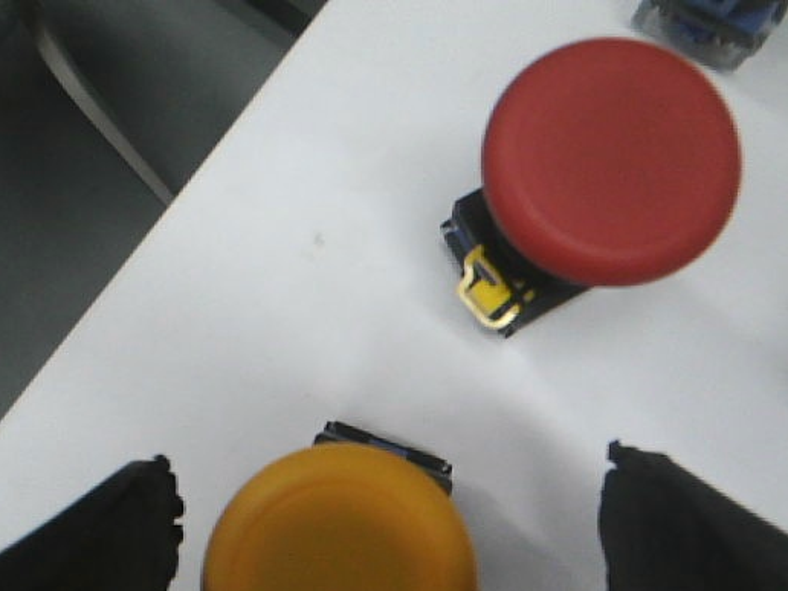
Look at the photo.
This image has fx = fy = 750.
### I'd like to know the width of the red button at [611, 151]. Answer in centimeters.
About 3.7 centimeters

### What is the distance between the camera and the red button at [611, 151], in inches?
About 4.3 inches

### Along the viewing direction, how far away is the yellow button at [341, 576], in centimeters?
About 10.2 centimeters

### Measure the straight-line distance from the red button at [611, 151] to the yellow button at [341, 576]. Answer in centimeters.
About 7.2 centimeters

